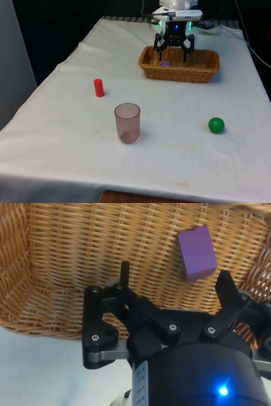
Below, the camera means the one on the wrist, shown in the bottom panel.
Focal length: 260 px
Edge to edge, the block at pixel (197, 252) spans thirty millimetres.
The basket weave at pixel (63, 254) sits two hundred sixty-three millimetres from the camera.
From one end to the other, the block at pixel (197, 252) is roughly fifty-three millimetres.
